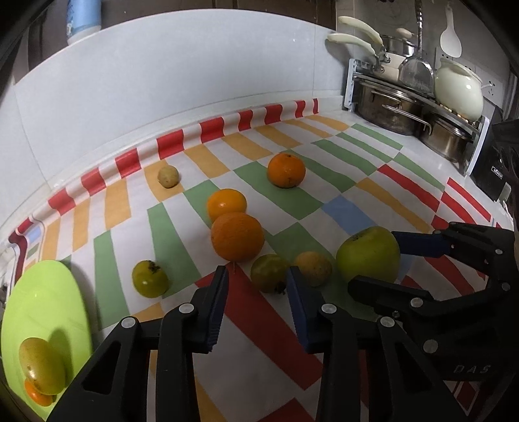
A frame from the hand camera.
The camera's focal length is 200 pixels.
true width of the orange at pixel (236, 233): 38mm
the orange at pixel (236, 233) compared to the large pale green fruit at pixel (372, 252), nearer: the large pale green fruit
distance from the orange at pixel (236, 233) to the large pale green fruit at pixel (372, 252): 91mm
